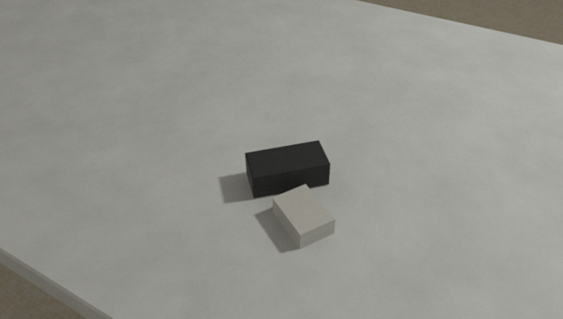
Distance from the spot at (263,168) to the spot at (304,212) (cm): 5.6
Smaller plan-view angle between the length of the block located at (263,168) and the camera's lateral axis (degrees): 14
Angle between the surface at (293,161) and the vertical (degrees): 90
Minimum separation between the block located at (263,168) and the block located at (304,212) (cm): 1.0
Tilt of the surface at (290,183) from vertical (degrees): 0
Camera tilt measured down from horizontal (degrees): 42
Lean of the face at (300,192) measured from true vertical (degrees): 90
